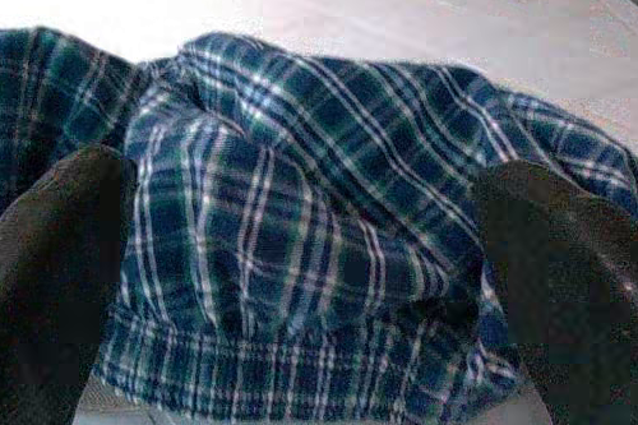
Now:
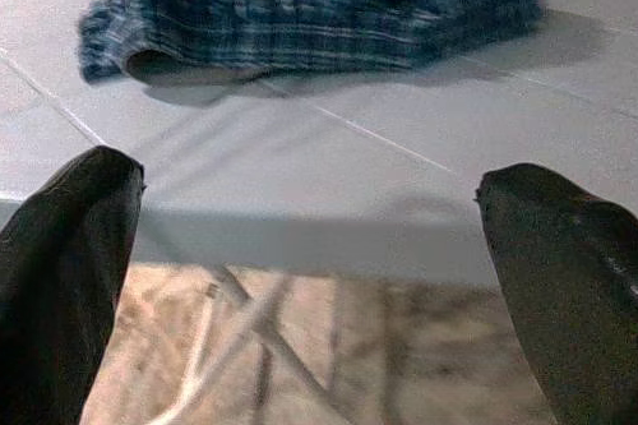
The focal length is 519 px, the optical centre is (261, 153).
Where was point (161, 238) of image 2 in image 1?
out of view
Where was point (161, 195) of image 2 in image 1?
out of view
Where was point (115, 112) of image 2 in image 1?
out of view
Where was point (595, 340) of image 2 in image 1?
on the gripper
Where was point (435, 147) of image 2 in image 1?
out of view
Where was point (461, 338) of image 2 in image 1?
out of view
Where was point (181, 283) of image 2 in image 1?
hidden
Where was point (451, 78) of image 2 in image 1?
out of view
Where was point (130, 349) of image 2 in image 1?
out of view
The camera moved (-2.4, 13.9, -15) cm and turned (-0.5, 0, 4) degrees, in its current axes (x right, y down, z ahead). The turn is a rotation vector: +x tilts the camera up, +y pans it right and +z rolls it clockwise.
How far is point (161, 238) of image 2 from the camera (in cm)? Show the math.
Same point in image 1: out of view, so can't triangulate
Estimated depth ≈ 22.3 cm
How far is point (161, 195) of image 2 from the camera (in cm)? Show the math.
Same point in image 1: out of view, so can't triangulate
Estimated depth ≈ 23.1 cm
